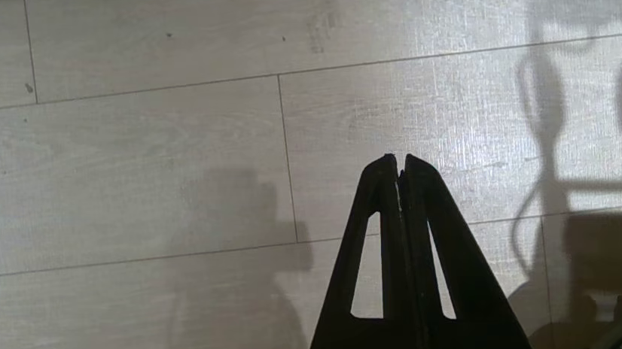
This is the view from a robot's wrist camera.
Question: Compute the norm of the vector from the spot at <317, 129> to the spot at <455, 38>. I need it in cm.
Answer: about 19.0 centimetres

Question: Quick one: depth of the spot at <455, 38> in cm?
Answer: about 55.1 centimetres

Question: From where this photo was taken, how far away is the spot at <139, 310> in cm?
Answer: about 59.5 centimetres

